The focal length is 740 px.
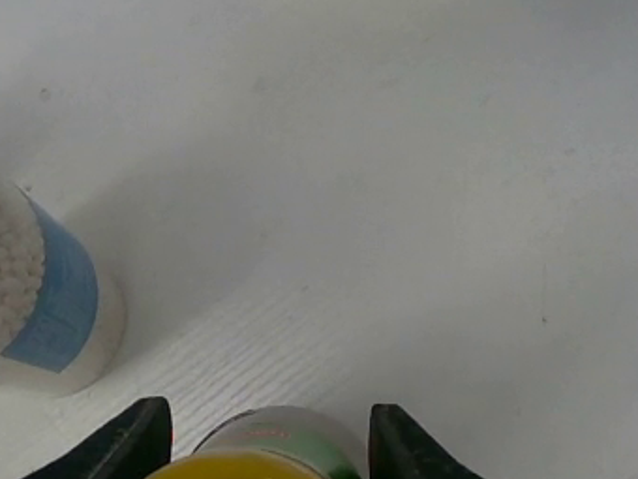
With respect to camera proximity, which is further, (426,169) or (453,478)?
(426,169)

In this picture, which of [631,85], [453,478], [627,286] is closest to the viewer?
[453,478]

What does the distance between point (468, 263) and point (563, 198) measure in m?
0.046

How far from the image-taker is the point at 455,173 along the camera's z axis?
289mm

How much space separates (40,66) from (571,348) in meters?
0.232

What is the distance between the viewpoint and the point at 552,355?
27.2 cm

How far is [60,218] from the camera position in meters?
0.279

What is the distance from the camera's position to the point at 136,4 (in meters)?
0.304

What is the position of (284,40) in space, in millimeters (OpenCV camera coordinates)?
(-14, -78, 302)

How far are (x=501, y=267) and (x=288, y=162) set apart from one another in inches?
3.57

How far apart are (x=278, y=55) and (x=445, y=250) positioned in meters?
0.101

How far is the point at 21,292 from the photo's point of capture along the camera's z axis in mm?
173

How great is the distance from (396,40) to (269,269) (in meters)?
0.106

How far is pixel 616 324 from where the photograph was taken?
0.276m

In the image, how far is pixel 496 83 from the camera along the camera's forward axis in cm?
30.0

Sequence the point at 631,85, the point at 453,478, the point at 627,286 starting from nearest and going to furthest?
the point at 453,478 < the point at 627,286 < the point at 631,85

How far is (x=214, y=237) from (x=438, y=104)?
0.102m

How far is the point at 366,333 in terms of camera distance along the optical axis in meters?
0.272

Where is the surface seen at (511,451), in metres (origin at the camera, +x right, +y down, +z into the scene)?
(0.070, 0.077, 0.262)

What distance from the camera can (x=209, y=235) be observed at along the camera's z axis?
27.9 centimetres

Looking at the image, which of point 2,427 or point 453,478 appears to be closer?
point 453,478

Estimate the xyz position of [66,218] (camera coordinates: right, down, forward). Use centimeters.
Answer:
(-9.6, -0.8, 27.9)

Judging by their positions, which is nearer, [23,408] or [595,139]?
[23,408]
